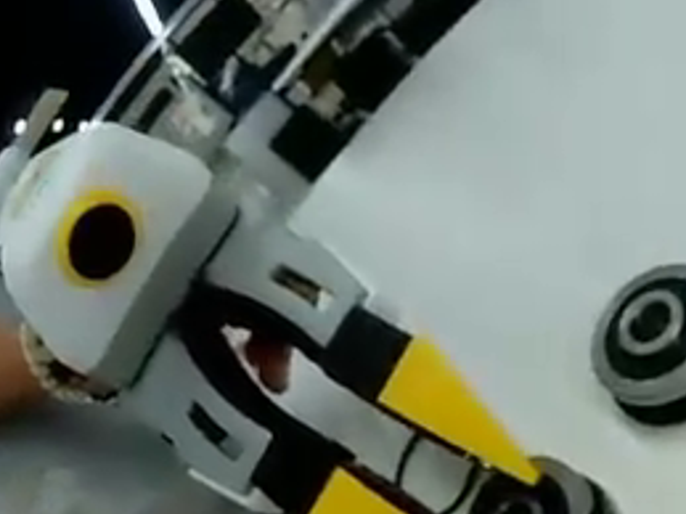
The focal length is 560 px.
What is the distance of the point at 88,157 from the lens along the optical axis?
14.5 centimetres

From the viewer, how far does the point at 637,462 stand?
0.13 m

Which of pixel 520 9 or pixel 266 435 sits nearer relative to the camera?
pixel 266 435

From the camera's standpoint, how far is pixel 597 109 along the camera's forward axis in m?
0.25

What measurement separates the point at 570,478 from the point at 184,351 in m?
0.12

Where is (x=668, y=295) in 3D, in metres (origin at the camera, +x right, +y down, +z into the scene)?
(0.083, 0.010, 0.126)

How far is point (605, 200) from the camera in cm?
20.4

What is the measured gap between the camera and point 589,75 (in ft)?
0.92

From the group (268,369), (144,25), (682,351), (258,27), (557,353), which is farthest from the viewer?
(144,25)

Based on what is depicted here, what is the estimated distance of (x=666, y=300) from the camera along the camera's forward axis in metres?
0.12

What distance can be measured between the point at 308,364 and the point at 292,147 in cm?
367.2

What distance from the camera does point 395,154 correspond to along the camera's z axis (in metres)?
0.45

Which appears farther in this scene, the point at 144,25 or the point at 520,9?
the point at 144,25

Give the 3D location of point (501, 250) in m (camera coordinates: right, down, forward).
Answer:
(0.070, -0.003, 0.242)

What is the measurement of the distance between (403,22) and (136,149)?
9.902 ft

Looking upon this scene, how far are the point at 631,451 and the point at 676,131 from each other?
0.14 m

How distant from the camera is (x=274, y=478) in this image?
150 mm

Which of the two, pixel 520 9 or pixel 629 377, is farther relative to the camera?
pixel 520 9

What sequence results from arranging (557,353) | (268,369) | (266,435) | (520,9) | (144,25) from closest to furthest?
(266,435), (557,353), (268,369), (520,9), (144,25)

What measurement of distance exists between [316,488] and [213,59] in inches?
153.16

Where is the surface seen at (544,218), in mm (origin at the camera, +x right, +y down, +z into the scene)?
(86, -17, 231)

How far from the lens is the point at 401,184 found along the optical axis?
0.39 metres

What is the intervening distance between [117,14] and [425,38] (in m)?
3.21
